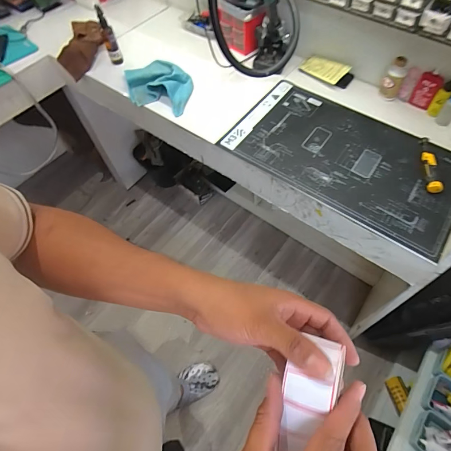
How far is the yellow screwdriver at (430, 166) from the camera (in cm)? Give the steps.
Opposite edges: (422, 139), (436, 194)
Actual size across the view: about 14.1 cm
Size in the image = sqrt((436 - 422)^2 + (194 - 139)^2) = 57 px
Focal length: about 320 px
Depth = focal length * actual size / size in the image = 320 * 14.1 / 57 = 79.2 cm
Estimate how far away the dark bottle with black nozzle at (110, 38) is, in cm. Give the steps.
Opposite edges: (97, 4), (119, 65)
Actual size across the view: about 18.4 cm
Size in the image = sqrt((119 - 97)^2 + (65 - 4)^2) = 65 px
Depth = focal length * actual size / size in the image = 320 * 18.4 / 65 = 90.6 cm
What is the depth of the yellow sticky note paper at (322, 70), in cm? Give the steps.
Opposite edges: (300, 64), (350, 80)
Actual size across the view: about 16.1 cm
Size in the image = sqrt((350 - 300)^2 + (80 - 64)^2) = 52 px
Depth = focal length * actual size / size in the image = 320 * 16.1 / 52 = 99.1 cm
